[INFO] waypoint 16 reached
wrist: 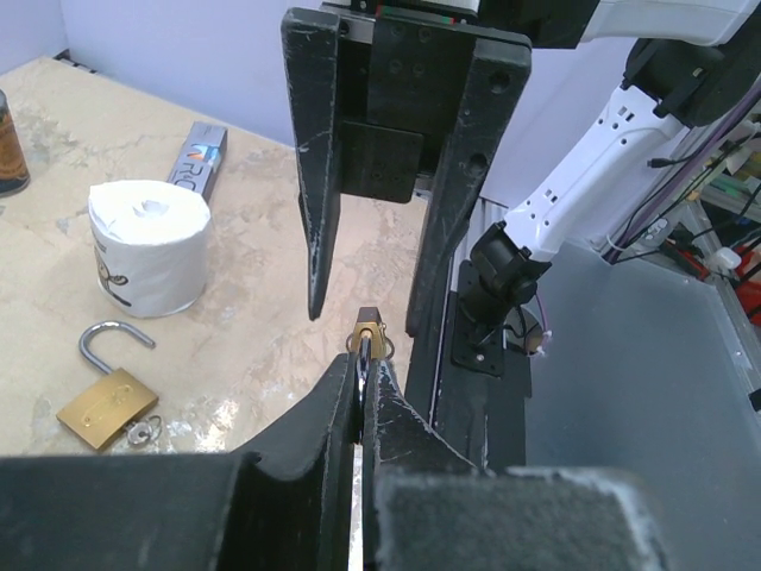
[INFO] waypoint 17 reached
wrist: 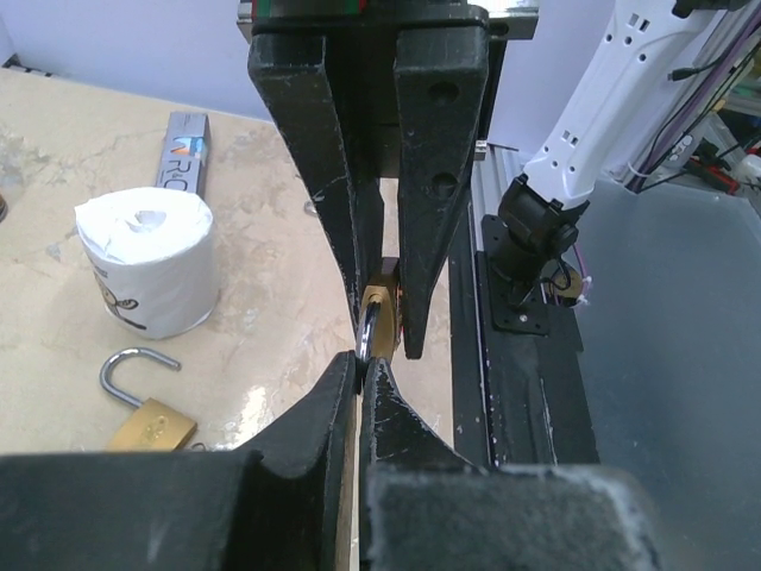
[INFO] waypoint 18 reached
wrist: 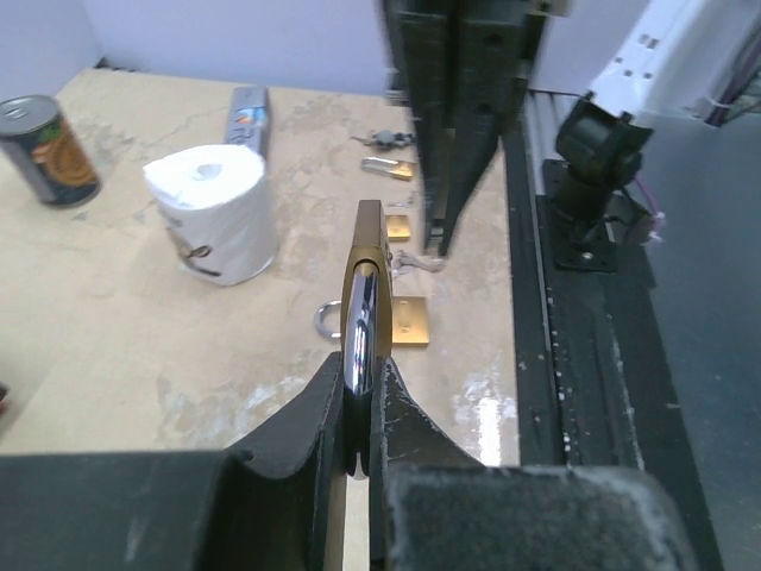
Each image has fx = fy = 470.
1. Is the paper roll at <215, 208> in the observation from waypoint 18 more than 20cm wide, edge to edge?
no
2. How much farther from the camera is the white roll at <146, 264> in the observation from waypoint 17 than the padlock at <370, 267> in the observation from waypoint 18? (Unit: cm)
24.7cm
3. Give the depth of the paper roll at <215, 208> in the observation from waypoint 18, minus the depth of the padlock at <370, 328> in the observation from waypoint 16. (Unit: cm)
25.4cm
